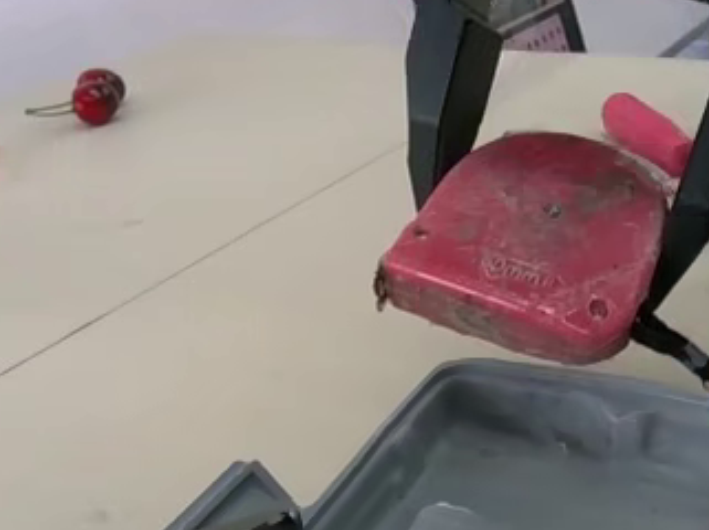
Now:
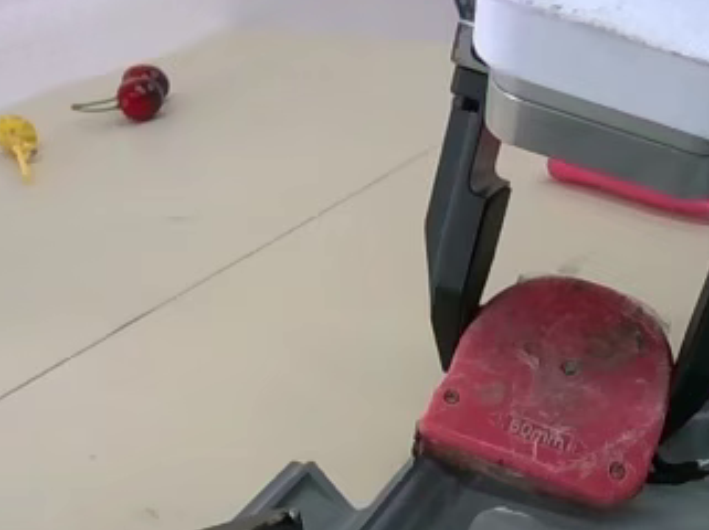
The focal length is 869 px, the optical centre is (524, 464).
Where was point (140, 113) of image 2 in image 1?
[95, 117]
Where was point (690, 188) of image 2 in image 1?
moved
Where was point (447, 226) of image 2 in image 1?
moved
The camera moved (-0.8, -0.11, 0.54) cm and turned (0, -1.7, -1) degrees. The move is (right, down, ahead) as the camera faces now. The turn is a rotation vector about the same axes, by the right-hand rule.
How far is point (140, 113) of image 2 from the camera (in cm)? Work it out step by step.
In image 1: (95, 117)
Lens distortion: small
Without the rotation = (95, 117) rotated by (0, 1.7, 1) degrees = (133, 115)
Disparity in x = 133 − 140 = -7 px, too small to triangulate
Depth ≈ 56.1 cm
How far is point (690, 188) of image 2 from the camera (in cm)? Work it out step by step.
In image 1: it moved, so can't triangulate
Depth ≈ 13.7 cm
